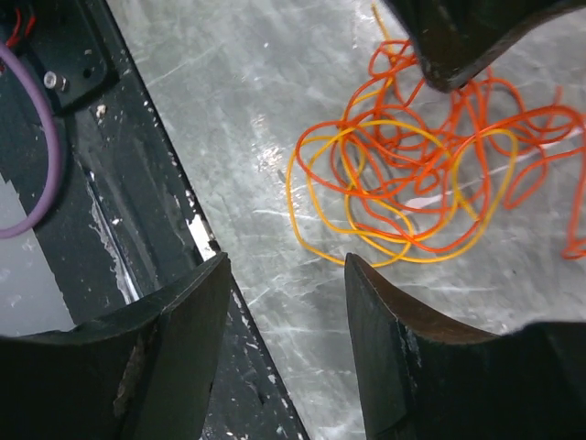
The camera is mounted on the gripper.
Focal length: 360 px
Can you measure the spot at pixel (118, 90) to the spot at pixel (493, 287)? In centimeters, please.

25.5 cm

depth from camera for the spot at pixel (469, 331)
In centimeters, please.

7.4 cm

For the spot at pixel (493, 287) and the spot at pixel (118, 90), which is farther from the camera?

the spot at pixel (118, 90)

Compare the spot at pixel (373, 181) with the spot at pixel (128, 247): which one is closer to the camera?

the spot at pixel (373, 181)

